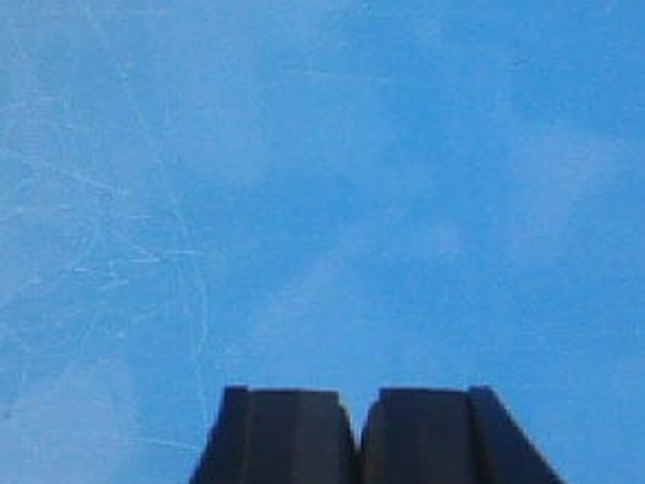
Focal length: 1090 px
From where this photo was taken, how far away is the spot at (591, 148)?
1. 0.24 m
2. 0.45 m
1
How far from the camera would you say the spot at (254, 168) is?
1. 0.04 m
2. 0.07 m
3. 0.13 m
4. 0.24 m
4
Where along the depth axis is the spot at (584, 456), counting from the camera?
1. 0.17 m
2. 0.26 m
2
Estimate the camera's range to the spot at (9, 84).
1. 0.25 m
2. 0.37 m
1
